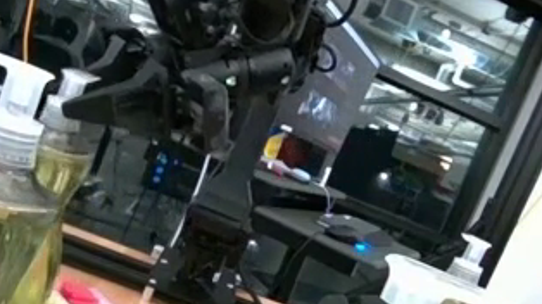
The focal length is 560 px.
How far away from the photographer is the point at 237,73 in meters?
0.496

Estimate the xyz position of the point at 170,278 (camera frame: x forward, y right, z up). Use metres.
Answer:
(0.761, -0.140, -0.176)

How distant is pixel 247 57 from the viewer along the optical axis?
1.647 feet

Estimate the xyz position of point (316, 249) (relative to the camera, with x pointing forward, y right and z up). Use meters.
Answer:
(1.345, 0.112, -0.238)

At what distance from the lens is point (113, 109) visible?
1.450ft

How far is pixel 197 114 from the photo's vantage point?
1.430 feet

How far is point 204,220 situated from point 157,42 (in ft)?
1.035

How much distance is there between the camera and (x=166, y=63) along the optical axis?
18.37 inches

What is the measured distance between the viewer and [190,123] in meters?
0.441

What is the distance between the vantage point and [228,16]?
18.63 inches

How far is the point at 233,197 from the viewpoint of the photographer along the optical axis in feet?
2.444

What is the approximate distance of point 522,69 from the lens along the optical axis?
2.658 meters

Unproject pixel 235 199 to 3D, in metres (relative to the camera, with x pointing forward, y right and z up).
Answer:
(0.745, -0.047, -0.064)
